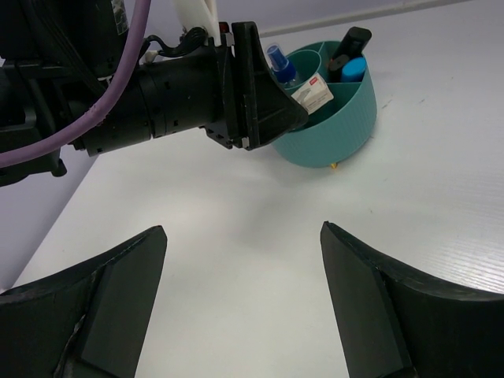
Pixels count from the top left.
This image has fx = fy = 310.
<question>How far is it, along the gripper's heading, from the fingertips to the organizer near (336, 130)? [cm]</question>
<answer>18.8</answer>
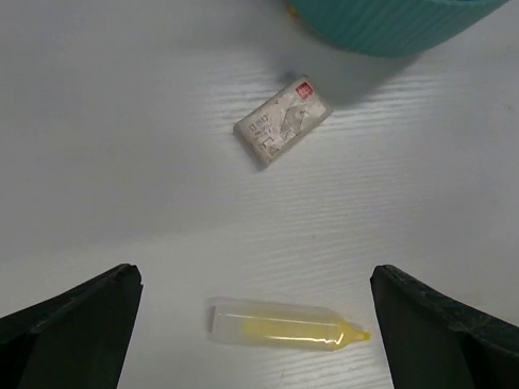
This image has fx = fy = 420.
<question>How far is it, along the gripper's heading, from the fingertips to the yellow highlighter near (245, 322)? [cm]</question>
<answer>3.8</answer>
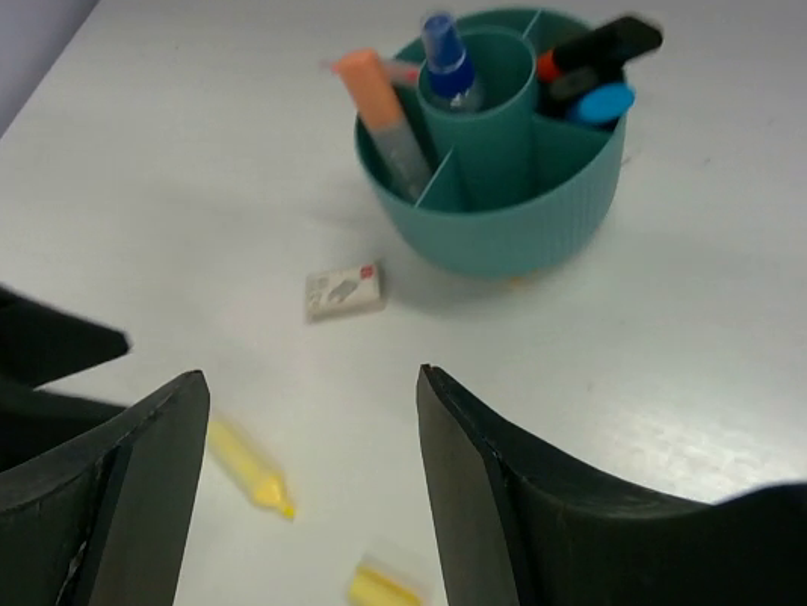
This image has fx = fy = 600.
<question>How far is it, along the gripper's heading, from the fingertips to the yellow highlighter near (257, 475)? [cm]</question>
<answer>7.9</answer>
